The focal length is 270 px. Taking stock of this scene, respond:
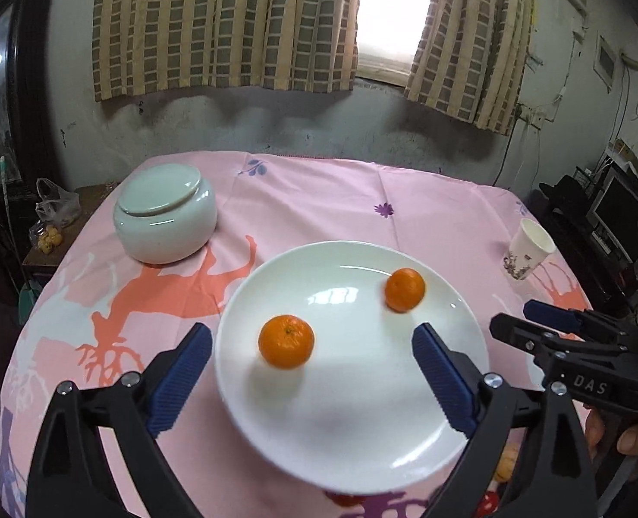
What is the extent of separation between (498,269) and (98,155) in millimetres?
1360

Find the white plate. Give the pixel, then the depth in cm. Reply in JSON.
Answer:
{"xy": [354, 430], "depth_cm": 18.5}

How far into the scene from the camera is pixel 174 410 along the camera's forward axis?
7.1cm

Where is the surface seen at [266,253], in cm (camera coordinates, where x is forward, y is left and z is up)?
(30.7, 6.2, 0.7)

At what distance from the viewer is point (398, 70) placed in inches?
27.85

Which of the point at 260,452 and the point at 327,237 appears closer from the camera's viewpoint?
the point at 260,452

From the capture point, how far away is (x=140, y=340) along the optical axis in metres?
0.210

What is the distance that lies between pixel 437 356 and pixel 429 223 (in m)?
0.340

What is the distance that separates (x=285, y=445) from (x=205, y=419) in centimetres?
7.1

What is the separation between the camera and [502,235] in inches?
15.85

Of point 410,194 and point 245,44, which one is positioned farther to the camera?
point 245,44

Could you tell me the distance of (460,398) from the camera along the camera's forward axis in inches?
2.71

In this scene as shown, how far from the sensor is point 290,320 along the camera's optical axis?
0.211 meters

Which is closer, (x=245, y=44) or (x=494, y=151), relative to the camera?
(x=245, y=44)

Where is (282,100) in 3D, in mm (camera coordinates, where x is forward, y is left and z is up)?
(768, 118, 529)

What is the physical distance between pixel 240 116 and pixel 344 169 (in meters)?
0.559

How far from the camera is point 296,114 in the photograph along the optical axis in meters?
0.809

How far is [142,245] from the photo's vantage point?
0.247 m
